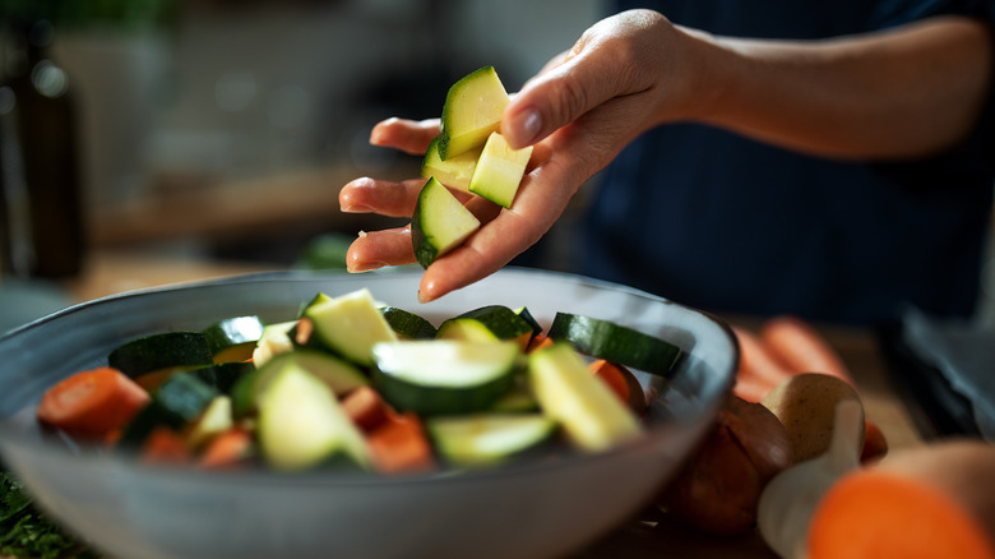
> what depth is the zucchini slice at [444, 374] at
Around 14.3 inches.
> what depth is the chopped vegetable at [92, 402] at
Around 14.8 inches.
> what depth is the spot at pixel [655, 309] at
Around 18.0 inches.
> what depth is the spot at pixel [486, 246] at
Around 17.3 inches.
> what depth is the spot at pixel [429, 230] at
Around 17.3 inches.
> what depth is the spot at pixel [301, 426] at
Around 13.1 inches.
